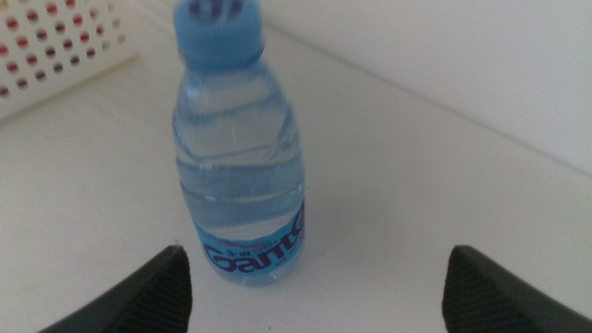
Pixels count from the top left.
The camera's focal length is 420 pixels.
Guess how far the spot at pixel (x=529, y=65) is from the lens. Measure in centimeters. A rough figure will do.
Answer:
29 cm
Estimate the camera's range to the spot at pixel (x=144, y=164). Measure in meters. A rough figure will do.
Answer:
0.33 m
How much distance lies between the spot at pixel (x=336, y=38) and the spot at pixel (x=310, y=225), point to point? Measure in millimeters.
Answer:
197 mm
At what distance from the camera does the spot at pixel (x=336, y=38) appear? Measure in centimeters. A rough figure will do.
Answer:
40 cm
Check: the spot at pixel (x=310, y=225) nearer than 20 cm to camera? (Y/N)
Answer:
N
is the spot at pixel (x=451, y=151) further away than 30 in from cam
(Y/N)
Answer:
N
